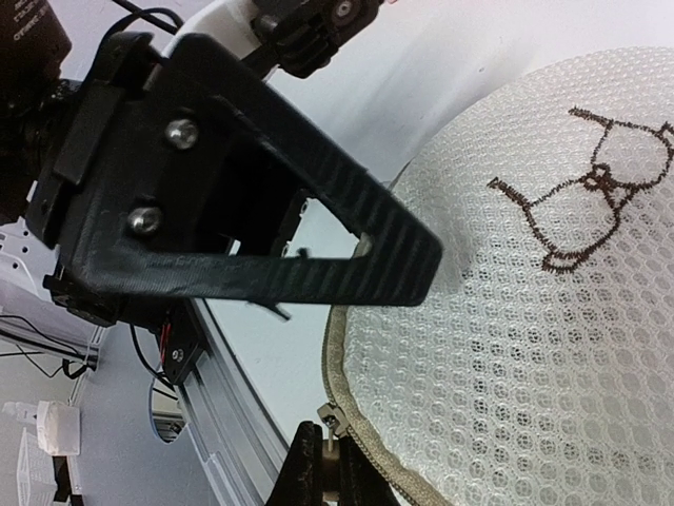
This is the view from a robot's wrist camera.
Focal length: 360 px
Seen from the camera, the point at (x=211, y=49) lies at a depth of 7.1 cm.
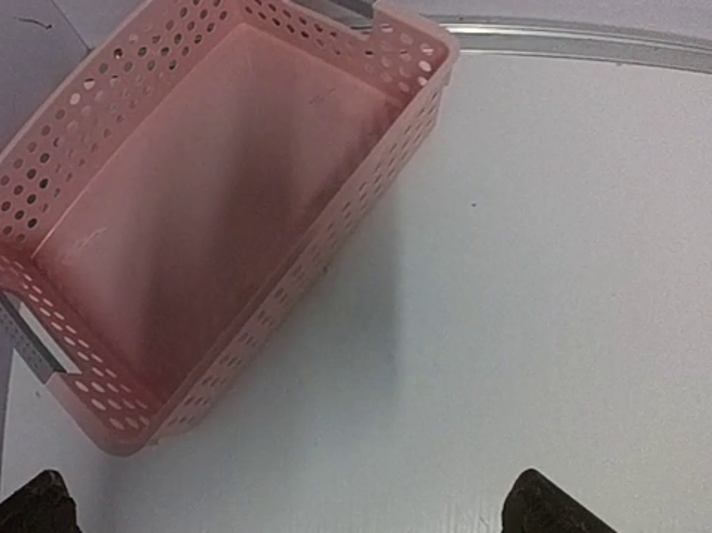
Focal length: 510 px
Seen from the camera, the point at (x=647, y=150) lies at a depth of 33.2 cm.
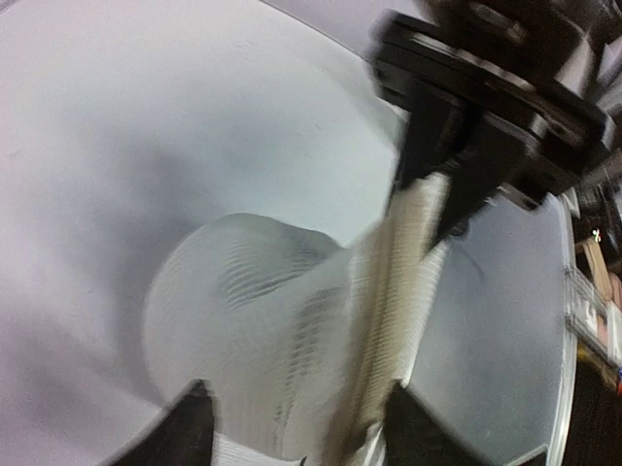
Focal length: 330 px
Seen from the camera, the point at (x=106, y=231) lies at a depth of 28.7 cm.
